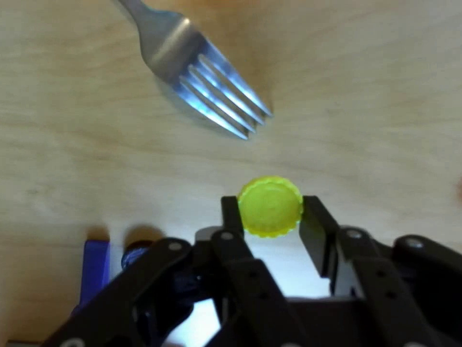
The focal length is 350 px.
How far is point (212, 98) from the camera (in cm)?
17.1
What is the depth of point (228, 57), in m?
0.174
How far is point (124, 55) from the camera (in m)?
0.174
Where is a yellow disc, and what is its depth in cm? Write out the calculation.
Position in the image: (269, 196)
Opposite edges: (240, 212), (302, 200)
Size in the image = √((302 - 240)² + (212 - 200)²) = 63 px
True size ≈ 2.8 cm
Distance = focal length · true size / size in the image = 350 · 2.8 / 63 = 15.6 cm
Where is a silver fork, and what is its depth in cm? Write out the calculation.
Position in the image: (185, 60)
Opposite edges: (168, 84), (210, 43)
Size in the image = √((210 - 168)² + (84 - 43)²) = 59 px
True size ≈ 2.7 cm
Distance = focal length · true size / size in the image = 350 · 2.7 / 59 = 16.0 cm
